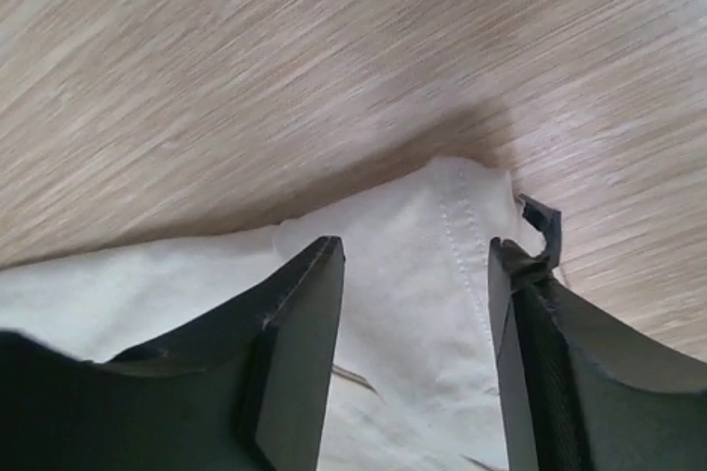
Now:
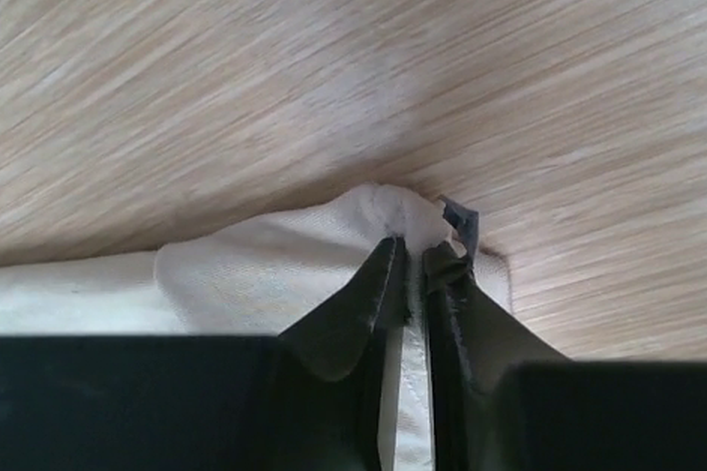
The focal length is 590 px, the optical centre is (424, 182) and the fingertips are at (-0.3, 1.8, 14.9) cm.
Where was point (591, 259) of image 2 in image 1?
[636, 218]
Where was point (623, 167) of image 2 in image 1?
[659, 137]
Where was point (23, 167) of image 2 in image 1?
[202, 149]
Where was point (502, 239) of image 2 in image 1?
[564, 203]
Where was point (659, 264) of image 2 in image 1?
[691, 221]
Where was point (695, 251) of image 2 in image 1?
out of view
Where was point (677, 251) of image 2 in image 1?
[705, 208]
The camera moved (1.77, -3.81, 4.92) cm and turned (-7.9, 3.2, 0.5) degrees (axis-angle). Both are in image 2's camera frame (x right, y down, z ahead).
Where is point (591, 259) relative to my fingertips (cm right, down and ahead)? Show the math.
Match in image 1: (636, 218)
Lens distortion: small
Without the rotation = (636, 218) rotated by (7.9, -3.2, -0.5) degrees = (600, 135)
Parallax in y = 135 - 259 = -124 px
Pixels from centre = 135 - 182 = -47 px
Depth = (focal length * move down - pixels from centre * move ahead) / parallax = (590 * (-3.81) - (-47) * 4.92) / (-124) = (-2247.9 - (-231.24)) / (-124) = -2016.66 / (-124) = 16.3 cm
Right of the camera = (x - centre x) * depth / focal length = (591 - 424) * 16.3 / 590 = 4.6 cm
Down from the camera = (y - centre y) * depth / focal length = (259 - 182) * 16.3 / 590 = 2.1 cm
From the fingertips = (right, down, depth) - fingertips = (4.6, 2.1, 16.3) - (-0.3, 1.8, 14.9) = (4.9, 0.3, 1.4) cm
Is that point where the fingertips would close? maybe
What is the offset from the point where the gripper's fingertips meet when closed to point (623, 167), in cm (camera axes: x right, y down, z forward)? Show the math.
Match in image 1: (659, 137)
Lens distortion: small
Without the rotation = (659, 137) rotated by (7.9, -3.2, -0.5) degrees = (625, 54)
Parallax in y = 54 - 167 = -113 px
Pixels from centre = 54 - 182 = -128 px
Depth = (focal length * move down - pixels from centre * move ahead) / parallax = (590 * (-3.81) - (-128) * 4.92) / (-113) = (-2247.9 - (-629.76)) / (-113) = -1618.14 / (-113) = 14.3 cm
Right of the camera = (x - centre x) * depth / focal length = (623 - 424) * 14.3 / 590 = 4.8 cm
Down from the camera = (y - centre y) * depth / focal length = (167 - 182) * 14.3 / 590 = -0.4 cm
From the fingertips = (right, down, depth) - fingertips = (4.8, -0.4, 14.3) - (-0.3, 1.8, 14.9) = (5.1, -2.2, -0.6) cm
Is that point where the fingertips would close? no
